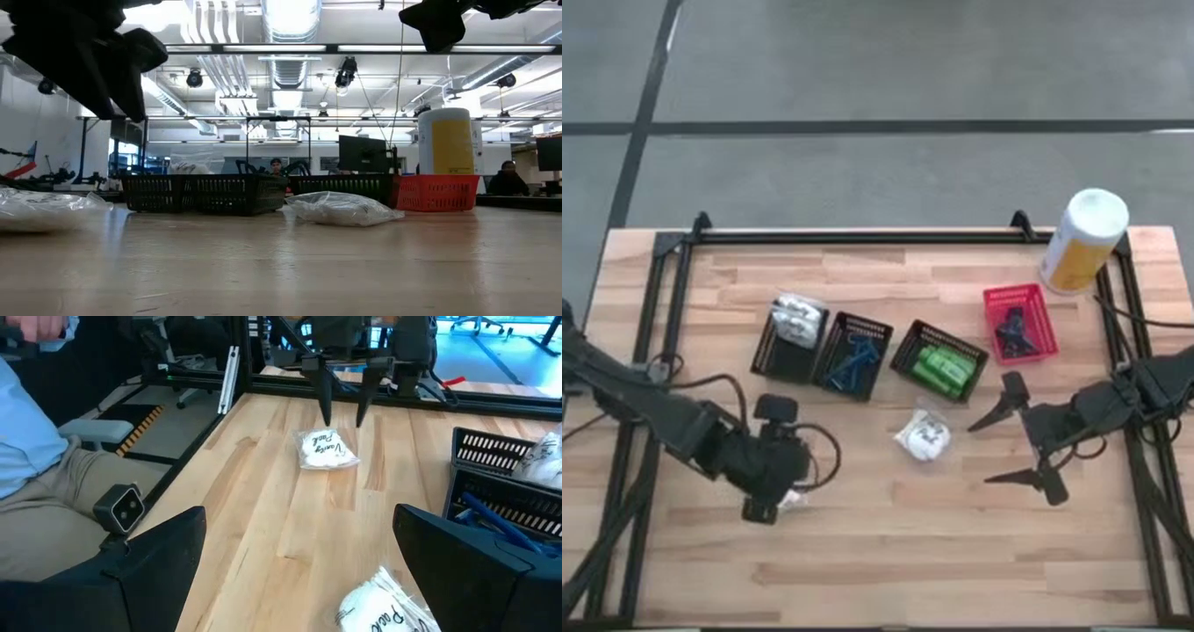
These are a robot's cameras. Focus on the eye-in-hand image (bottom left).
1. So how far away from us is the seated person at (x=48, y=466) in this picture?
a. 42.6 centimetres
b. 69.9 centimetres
b. 69.9 centimetres
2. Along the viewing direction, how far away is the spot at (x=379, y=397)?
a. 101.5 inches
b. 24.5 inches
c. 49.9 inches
b. 24.5 inches
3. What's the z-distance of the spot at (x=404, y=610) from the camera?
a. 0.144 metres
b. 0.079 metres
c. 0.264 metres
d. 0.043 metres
c. 0.264 metres
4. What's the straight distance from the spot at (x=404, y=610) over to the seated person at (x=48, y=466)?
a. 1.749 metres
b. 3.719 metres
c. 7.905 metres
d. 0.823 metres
d. 0.823 metres
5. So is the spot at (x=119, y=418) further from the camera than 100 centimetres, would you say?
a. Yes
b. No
a. Yes
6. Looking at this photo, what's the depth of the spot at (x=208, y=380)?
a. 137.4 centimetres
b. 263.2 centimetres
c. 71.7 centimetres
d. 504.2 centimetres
c. 71.7 centimetres
